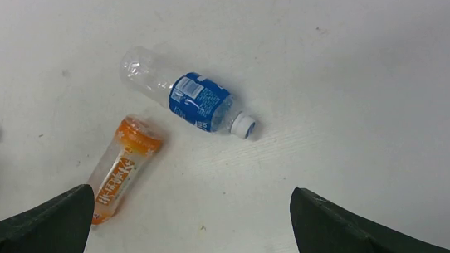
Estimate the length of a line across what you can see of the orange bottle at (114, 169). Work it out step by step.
Physical span ≈ 5.6 cm
Opposite edges: (100, 160), (131, 181)
Apparent span = √((131 − 100)² + (181 − 160)²) = 37 px
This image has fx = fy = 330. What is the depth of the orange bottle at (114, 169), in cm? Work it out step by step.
Distance from the camera = focal length × physical span ÷ apparent span = 330 × 5.6 ÷ 37 = 49.9 cm
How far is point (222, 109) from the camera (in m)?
0.43
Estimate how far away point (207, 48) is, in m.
0.49
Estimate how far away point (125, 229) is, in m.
0.54
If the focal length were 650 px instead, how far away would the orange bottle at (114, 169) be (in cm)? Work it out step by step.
Distance from the camera = focal length × physical span ÷ apparent span = 650 × 5.6 ÷ 37 = 98.4 cm
